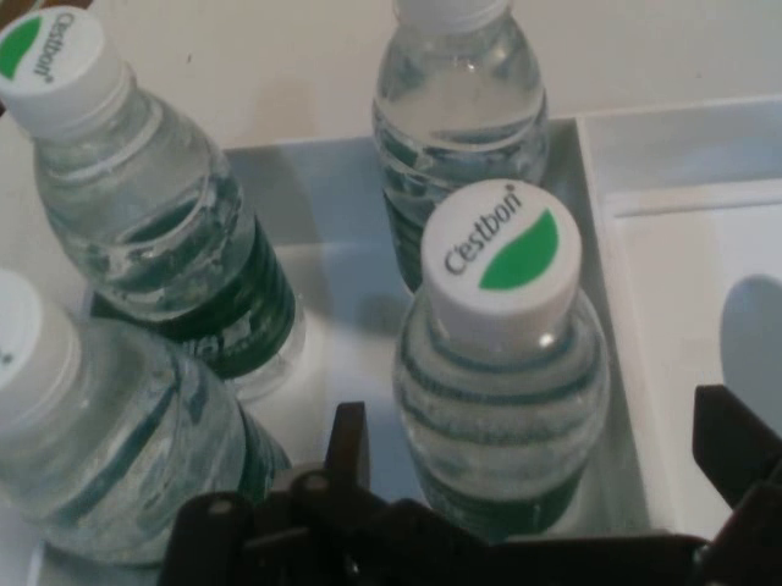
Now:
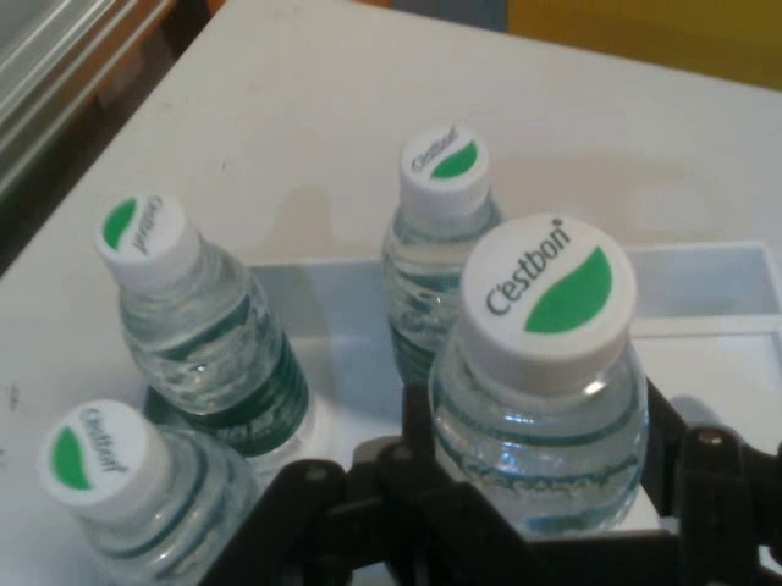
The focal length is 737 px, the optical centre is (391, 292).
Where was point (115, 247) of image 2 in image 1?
[12, 76]
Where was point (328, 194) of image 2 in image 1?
[313, 82]
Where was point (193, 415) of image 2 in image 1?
[145, 322]
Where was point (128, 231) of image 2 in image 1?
[29, 55]
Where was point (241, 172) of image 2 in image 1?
[211, 60]
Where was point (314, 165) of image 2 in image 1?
[297, 49]
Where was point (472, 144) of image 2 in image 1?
out of view
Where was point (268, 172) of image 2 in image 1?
[243, 59]
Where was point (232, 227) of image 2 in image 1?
[203, 122]
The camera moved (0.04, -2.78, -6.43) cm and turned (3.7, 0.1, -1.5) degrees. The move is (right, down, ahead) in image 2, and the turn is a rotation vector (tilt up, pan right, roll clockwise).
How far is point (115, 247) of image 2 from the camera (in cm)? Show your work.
In image 1: (12, 76)
Lens distortion: small
With the camera's turn undone = (12, 76) rotated by (-3.7, -0.1, 1.5) degrees = (22, 117)
Parallax in y = 117 - 247 = -130 px
Pixels from centre = 117 - 292 = -175 px
Depth = (focal length × move down - pixels from centre × move ahead) / parallax = (737 × (-2.78) - (-175) × (-6.43)) / (-130) = (-2048.86 - 1125.25) / (-130) = -3174.11 / (-130) = 24.4 cm
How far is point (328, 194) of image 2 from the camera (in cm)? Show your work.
In image 1: (313, 82)
Lens distortion: small
With the camera's turn undone = (313, 82) rotated by (-3.7, -0.1, 1.5) degrees = (318, 131)
Parallax in y = 131 - 194 = -63 px
Pixels from centre = 131 - 292 = -161 px
Depth = (focal length × move down - pixels from centre × move ahead) / parallax = (737 × (-2.78) - (-161) × (-6.43)) / (-63) = (-2048.86 - 1035.23) / (-63) = -3084.09 / (-63) = 49.0 cm
